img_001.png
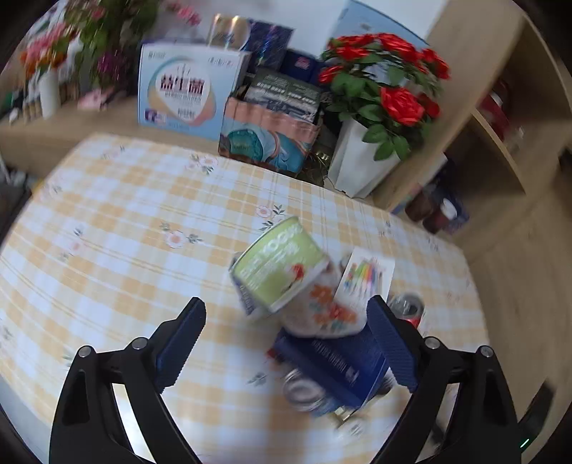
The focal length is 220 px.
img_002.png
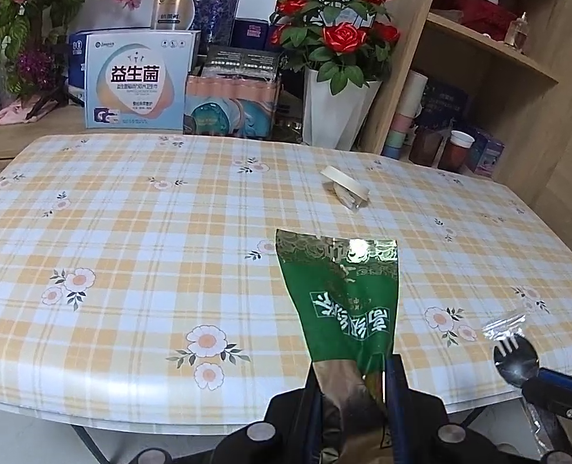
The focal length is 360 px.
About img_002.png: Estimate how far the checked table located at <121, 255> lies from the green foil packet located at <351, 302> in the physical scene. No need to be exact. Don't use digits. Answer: fourteen inches
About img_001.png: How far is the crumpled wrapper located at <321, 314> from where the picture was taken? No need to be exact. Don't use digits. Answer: nine inches
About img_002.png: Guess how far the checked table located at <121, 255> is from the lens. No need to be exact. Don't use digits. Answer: sixteen inches
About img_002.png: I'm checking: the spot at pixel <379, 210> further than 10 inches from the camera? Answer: yep
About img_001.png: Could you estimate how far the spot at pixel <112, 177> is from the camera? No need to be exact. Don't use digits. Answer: twelve inches
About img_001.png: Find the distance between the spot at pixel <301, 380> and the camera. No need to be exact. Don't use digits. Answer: eight inches
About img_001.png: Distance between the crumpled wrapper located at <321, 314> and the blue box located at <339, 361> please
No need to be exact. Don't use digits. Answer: two inches
